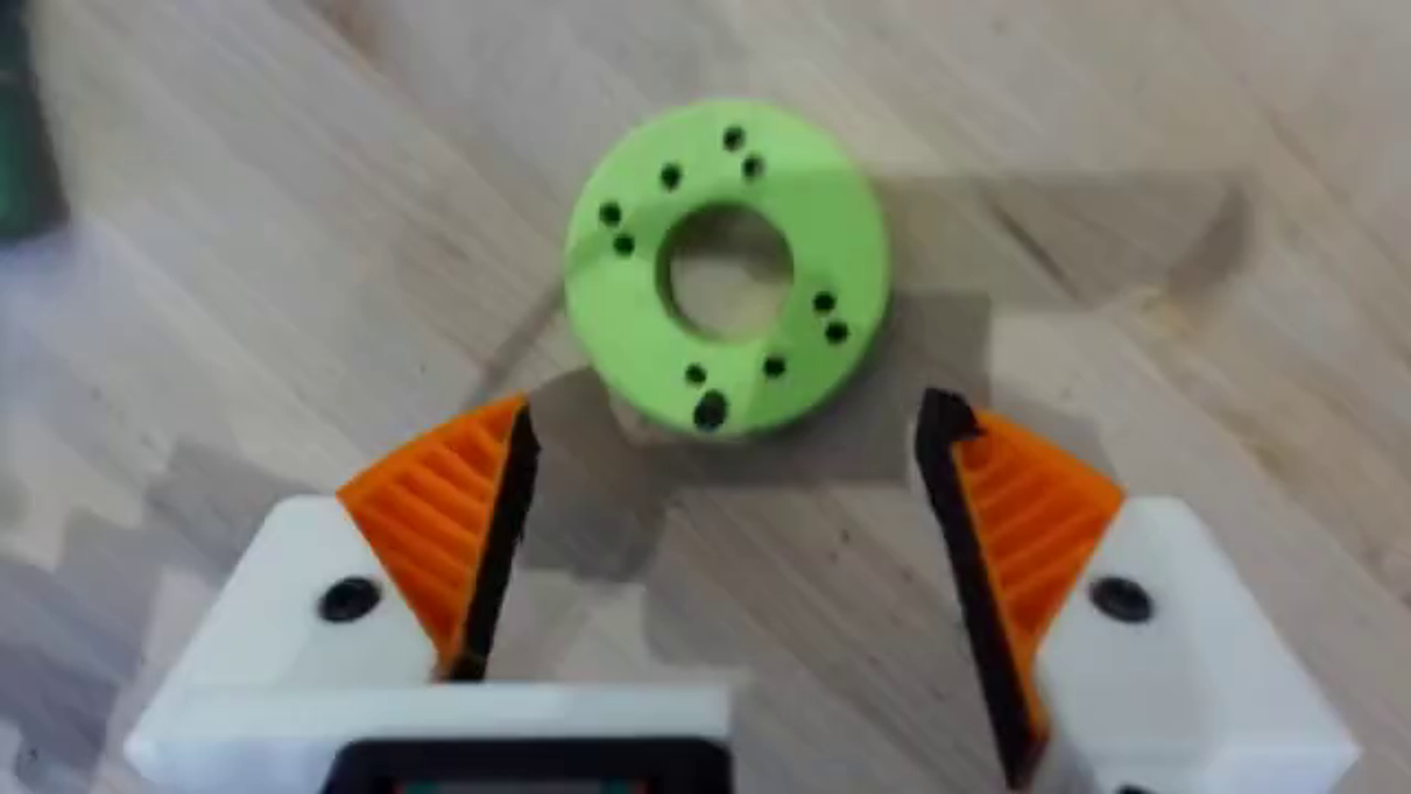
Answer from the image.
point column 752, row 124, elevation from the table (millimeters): 19
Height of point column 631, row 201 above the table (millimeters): 18
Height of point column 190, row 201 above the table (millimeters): 0
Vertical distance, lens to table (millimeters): 237
